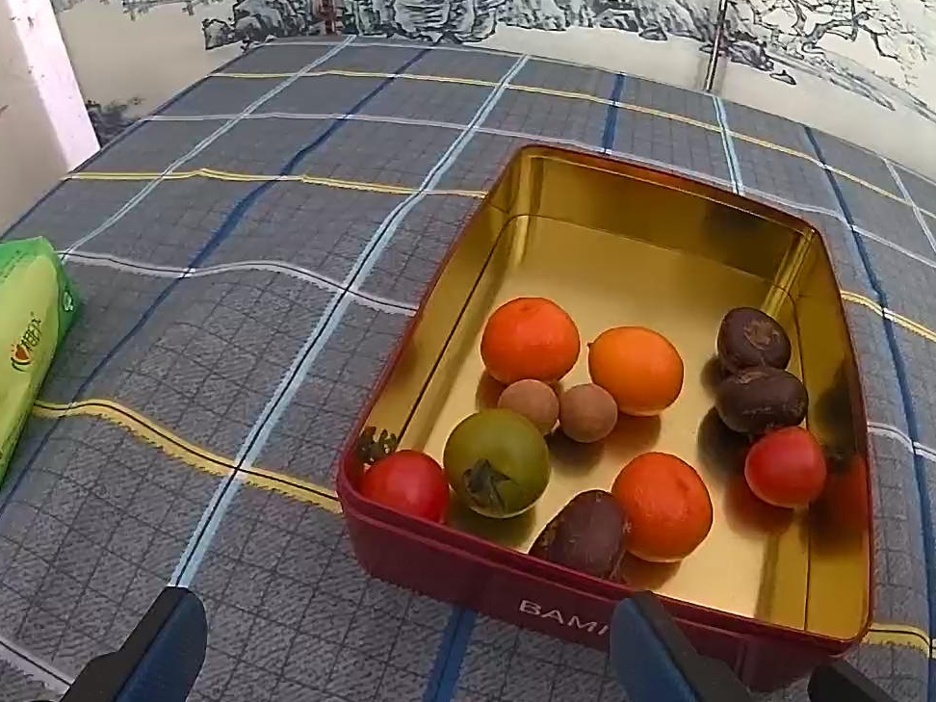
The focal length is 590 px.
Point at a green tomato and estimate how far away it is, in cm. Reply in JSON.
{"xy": [497, 449], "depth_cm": 19.3}
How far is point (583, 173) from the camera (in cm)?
29.3
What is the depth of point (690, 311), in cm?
27.7
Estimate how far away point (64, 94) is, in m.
0.791
